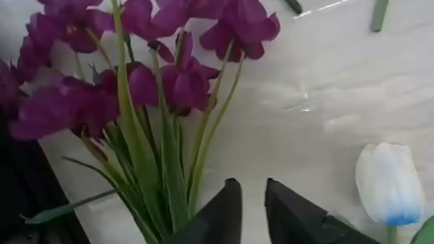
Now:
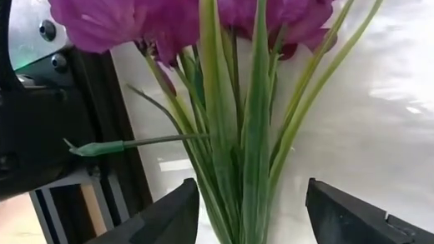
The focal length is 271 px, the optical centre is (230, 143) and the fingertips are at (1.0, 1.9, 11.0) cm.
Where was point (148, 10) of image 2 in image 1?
[79, 107]
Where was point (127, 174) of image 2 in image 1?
[65, 232]
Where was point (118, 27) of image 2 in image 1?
[57, 122]
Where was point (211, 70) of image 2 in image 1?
[133, 140]
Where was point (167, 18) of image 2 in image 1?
[94, 109]
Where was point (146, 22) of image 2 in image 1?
[78, 115]
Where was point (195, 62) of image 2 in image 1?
[116, 129]
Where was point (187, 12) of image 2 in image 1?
[108, 101]
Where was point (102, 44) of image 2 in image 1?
[40, 133]
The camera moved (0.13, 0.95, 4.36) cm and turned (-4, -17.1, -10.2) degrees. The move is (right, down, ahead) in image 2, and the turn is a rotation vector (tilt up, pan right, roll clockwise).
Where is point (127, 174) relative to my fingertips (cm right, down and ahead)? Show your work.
In image 1: (65, 232)
Lens distortion: small
Corrected for the turn = (65, 232) rotated by (4, 17.1, 10.2) degrees = (153, 182)
Shift in x = 153 - 127 = 26 px
Pixels from centre = 153 - 230 = -77 px
Depth = (focal length * move right - pixels from centre * move ahead) / shift = (271 * 0.13 - (-77) * 4.36) / 26 = (35.23 - (-335.72)) / 26 = 370.95 / 26 = 14.3 cm
Right of the camera = (x - centre x) * depth / focal length = (127 - 230) * 14.3 / 271 = -5.4 cm
Down from the camera = (y - centre y) * depth / focal length = (174 - 143) * 14.3 / 271 = 1.6 cm
Offset = (right, down, depth) - fingertips = (-5.4, 1.6, 14.3) - (1.0, 1.9, 11.0) = (-6.4, -0.3, 3.3) cm
Between the fingers? no
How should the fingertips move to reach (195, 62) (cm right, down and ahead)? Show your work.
In image 1: (116, 129)
Lens distortion: small
Corrected for the turn = (116, 129) rotated by (4, 17.1, 10.2) degrees = (208, 100)
Shift in y = 100 - 62 = 38 px
Pixels from centre = 100 - 143 = -43 px
Depth = (focal length * move down - pixels from centre * move ahead) / shift = (271 * 0.95 - (-43) * 4.36) / 38 = (257.45 - (-187.48)) / 38 = 444.93 / 38 = 11.7 cm
Right of the camera = (x - centre x) * depth / focal length = (195 - 230) * 11.7 / 271 = -1.5 cm
Down from the camera = (y - centre y) * depth / focal length = (62 - 143) * 11.7 / 271 = -3.5 cm
Offset = (right, down, depth) - fingertips = (-1.5, -3.5, 11.7) - (1.0, 1.9, 11.0) = (-2.5, -5.4, 0.7) cm
Between the fingers? no
